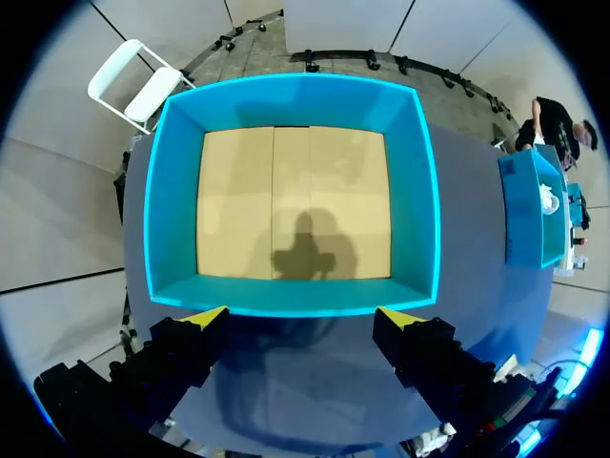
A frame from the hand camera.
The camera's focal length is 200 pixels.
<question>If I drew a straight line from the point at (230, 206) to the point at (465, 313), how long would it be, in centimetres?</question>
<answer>Roughly 58.0 cm.</answer>
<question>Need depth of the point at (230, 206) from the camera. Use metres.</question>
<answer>0.338 m or so.</answer>
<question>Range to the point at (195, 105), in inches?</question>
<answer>Depth: 9.5 in.</answer>
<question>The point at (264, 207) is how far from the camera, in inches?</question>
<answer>Roughly 13.3 in from the viewpoint.</answer>
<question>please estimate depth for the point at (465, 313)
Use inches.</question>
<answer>Approximately 13.6 in.</answer>
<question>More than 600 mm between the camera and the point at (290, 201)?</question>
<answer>No.</answer>
